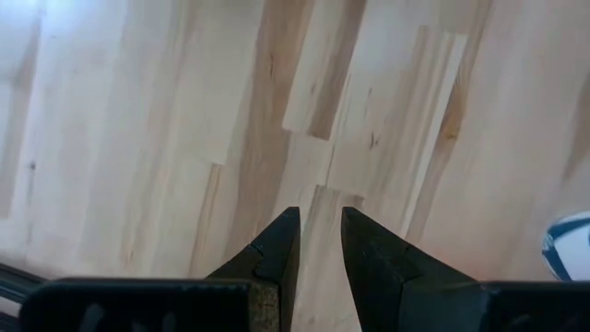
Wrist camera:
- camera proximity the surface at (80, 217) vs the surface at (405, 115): surface at (405, 115)
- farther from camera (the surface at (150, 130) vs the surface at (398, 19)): surface at (150, 130)
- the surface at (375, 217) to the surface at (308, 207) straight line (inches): 2.4
